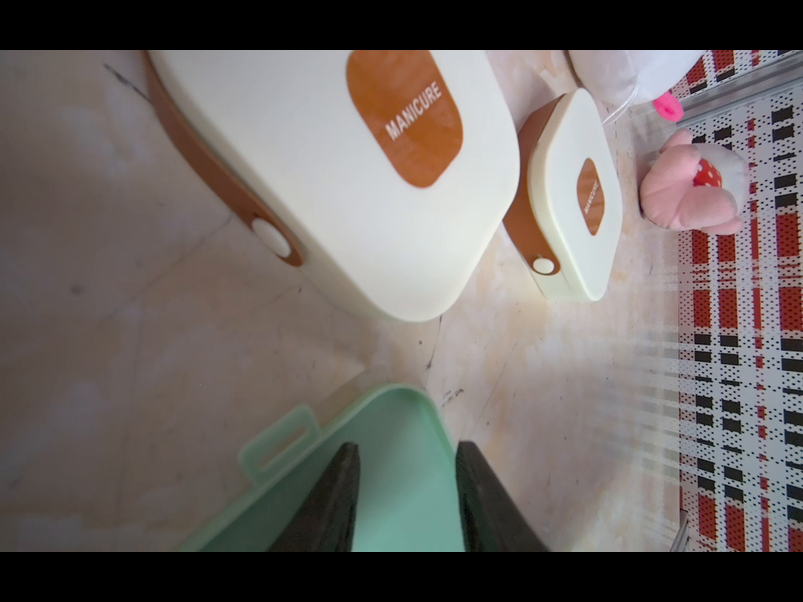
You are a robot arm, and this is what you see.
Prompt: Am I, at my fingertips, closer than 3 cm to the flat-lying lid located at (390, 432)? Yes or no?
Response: Yes.

